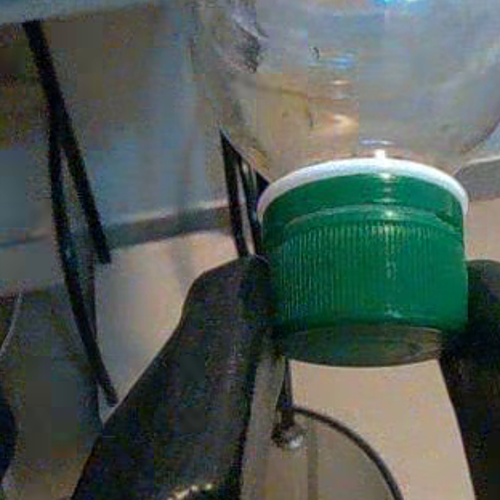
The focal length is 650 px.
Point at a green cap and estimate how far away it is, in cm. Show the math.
Position in the image: (362, 247)
Edge pixels: (271, 273), (464, 260)
Apparent size = √((464 − 271)² + (273 − 260)²) = 193 px
Actual size ≈ 2.7 cm
Distance from the camera = focal length × actual size ÷ apparent size = 650 × 2.7 ÷ 193 = 9.1 cm
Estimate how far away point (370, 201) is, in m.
0.088
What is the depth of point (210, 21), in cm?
11.2
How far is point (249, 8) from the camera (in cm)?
10.7
